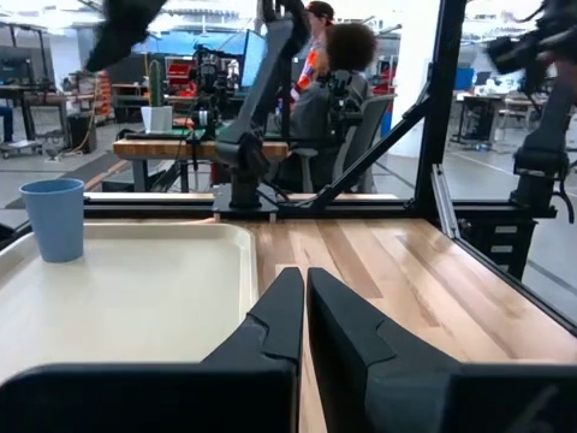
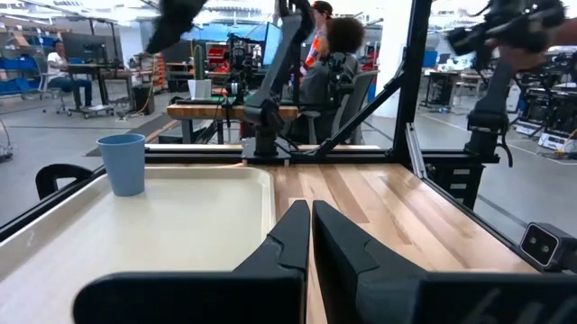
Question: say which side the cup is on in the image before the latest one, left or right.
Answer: Left

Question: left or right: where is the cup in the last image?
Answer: Left

